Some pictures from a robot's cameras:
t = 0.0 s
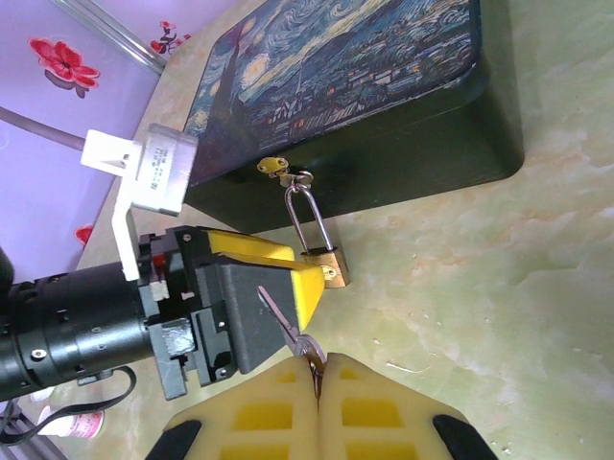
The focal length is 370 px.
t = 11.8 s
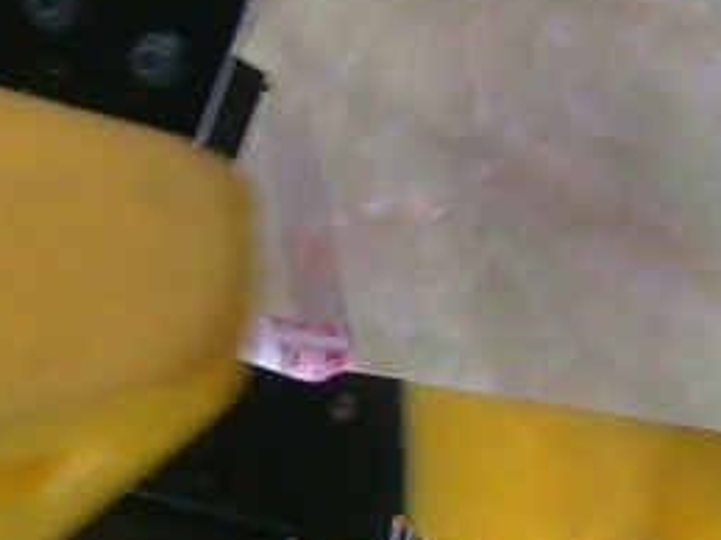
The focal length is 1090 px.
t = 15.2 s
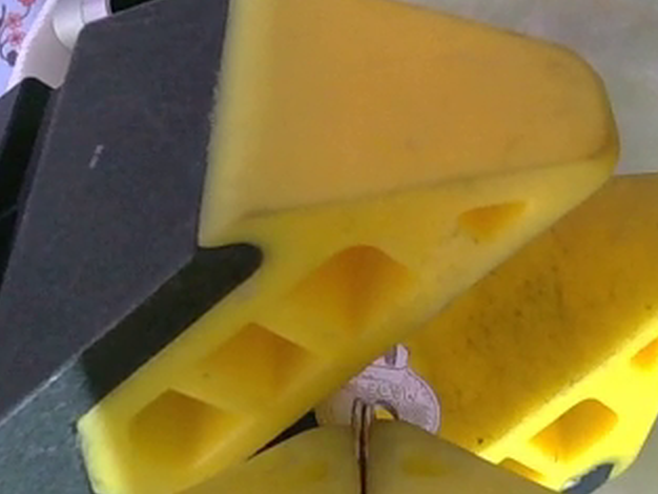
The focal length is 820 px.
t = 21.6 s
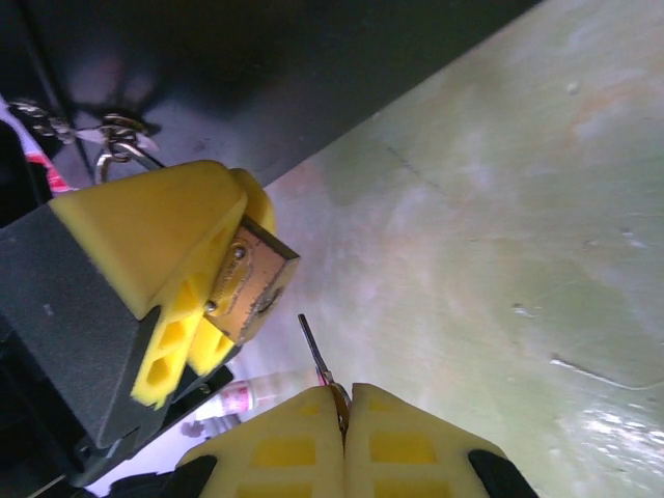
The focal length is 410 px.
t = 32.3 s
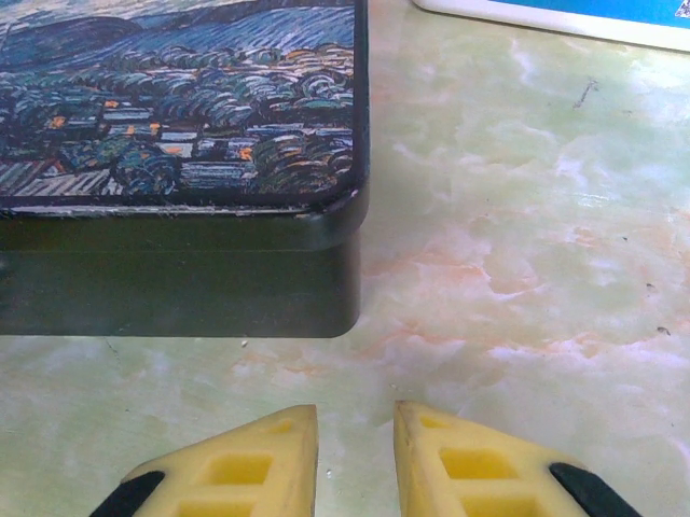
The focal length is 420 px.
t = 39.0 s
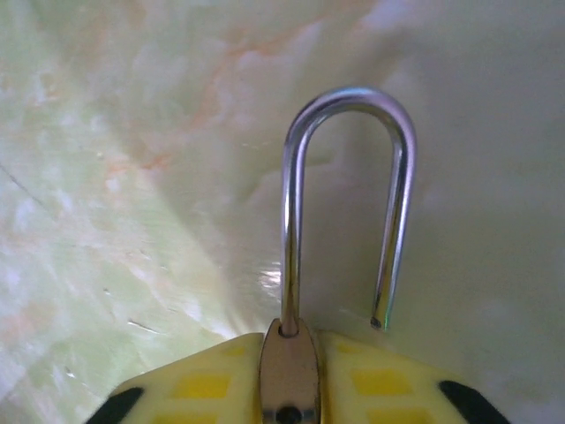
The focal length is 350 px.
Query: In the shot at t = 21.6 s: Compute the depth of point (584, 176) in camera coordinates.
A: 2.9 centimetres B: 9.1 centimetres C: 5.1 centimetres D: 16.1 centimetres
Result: B
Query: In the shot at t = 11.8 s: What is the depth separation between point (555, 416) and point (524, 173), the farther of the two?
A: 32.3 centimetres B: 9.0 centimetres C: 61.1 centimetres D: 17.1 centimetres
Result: D
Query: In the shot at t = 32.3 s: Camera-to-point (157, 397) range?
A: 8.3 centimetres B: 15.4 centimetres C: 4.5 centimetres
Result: B
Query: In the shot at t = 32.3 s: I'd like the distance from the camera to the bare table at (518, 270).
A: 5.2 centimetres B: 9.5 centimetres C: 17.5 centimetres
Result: C
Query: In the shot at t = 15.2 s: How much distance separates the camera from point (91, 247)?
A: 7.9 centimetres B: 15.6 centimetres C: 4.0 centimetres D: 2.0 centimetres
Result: A
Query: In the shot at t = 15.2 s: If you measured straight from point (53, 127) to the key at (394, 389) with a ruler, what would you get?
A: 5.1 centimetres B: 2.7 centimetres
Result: A
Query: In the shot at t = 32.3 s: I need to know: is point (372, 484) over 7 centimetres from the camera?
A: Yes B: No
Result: A
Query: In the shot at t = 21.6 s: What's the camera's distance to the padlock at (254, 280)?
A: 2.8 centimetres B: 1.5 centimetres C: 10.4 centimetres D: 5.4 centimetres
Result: C
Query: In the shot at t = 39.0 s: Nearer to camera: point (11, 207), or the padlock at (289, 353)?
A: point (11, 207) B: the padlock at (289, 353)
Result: B
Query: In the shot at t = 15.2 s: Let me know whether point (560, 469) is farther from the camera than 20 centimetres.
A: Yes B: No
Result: B
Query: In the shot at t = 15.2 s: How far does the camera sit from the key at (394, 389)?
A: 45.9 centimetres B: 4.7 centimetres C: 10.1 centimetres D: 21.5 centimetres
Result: C
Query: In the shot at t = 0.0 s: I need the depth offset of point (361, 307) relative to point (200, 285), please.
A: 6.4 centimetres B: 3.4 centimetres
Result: A
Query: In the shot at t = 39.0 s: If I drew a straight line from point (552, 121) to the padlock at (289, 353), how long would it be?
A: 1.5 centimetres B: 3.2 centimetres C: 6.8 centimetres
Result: C
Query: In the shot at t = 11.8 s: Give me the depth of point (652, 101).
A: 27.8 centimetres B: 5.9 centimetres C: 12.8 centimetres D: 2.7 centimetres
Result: A
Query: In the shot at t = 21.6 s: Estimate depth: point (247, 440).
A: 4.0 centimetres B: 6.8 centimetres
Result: B
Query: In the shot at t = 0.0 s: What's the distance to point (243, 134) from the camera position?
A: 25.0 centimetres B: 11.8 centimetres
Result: A
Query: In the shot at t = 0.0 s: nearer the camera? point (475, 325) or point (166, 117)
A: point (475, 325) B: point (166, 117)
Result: A
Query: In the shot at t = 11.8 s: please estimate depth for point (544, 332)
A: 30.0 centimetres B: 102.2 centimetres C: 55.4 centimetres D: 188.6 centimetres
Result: A
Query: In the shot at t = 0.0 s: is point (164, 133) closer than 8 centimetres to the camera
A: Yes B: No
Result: B
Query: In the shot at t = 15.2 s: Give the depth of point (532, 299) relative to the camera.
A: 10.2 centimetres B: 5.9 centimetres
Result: A
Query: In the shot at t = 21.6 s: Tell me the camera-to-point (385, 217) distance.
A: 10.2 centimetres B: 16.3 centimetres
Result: B
